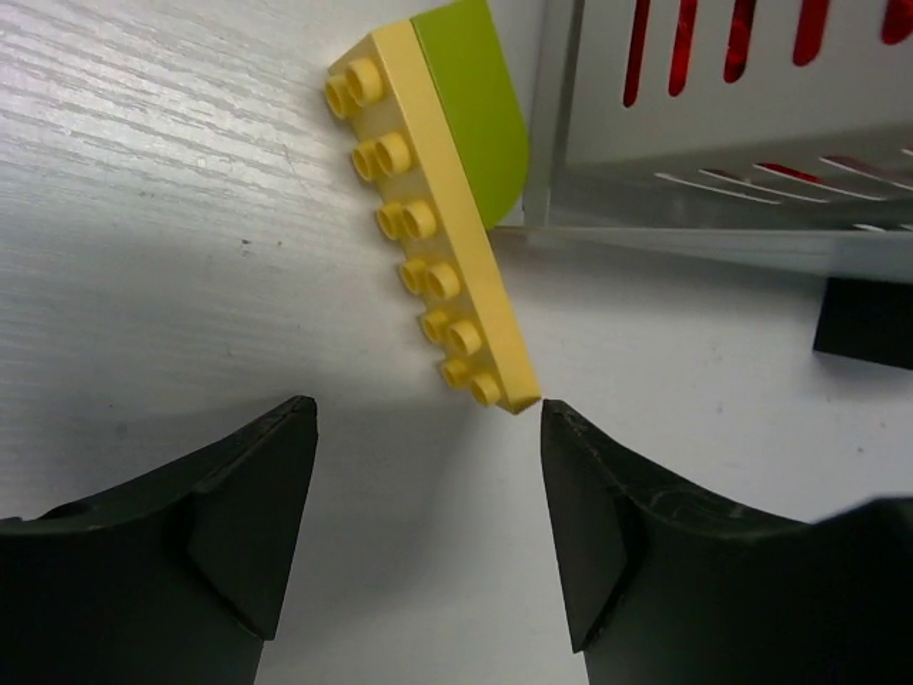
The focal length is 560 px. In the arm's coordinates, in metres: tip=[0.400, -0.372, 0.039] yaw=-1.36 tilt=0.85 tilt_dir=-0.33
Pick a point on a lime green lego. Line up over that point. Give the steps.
Lime green lego: pixel (458, 36)
Spot straight below the gripper: (395, 394)
Offset right in the picture ≈ 0.000 m
Offset up in the picture ≈ 0.088 m
Picture right, in the arm's axes = (cos(yaw), sin(yaw)) = (cos(-1.36), sin(-1.36)) = (0.209, -0.978)
Picture up, in the arm's axes = (-sin(yaw), cos(yaw)) = (0.978, 0.209)
Move = offset right · picture right + offset up · picture up = 0.000 · (0.209, -0.978) + 0.088 · (0.978, 0.209) = (0.086, 0.018) m
Target = tip + move = (0.400, -0.372) + (0.086, 0.018) = (0.486, -0.354) m
Length of the move = √(0.086² + 0.018²) = 0.088 m
Lined up already (within 0.02 m)? 0.088 ≥ 0.02, so no
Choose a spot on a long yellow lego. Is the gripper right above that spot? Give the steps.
Long yellow lego: pixel (381, 84)
Spot straight below the gripper: (395, 394)
Offset right in the picture ≈ -0.016 m
Offset up in the picture ≈ 0.077 m
Picture right, in the arm's axes = (cos(yaw), sin(yaw)) = (cos(-1.36), sin(-1.36)) = (0.209, -0.978)
Picture up, in the arm's axes = (-sin(yaw), cos(yaw)) = (0.978, 0.209)
Move = offset right · picture right + offset up · picture up = -0.016 · (0.209, -0.978) + 0.077 · (0.978, 0.209) = (0.072, 0.032) m
Target = tip + move = (0.400, -0.372) + (0.072, 0.032) = (0.472, -0.340) m
Length of the move = √(0.072² + 0.032²) = 0.079 m
Lined up (within 0.02 m)? 0.079 ≥ 0.02, so no
